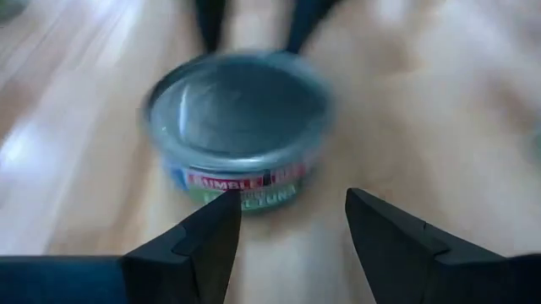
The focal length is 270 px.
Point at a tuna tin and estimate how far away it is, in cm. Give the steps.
Pixel: (237, 109)
Edges: (152, 137), (325, 126)
Size in pixels = sqrt((325 - 152)**2 + (137 - 126)**2) = 173 px
Actual size ~ 7.6 cm
Distance = focal length * actual size / size in pixels = 270 * 7.6 / 173 = 11.9 cm
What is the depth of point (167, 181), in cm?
14.3
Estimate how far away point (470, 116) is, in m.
0.163
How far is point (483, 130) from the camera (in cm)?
15.6
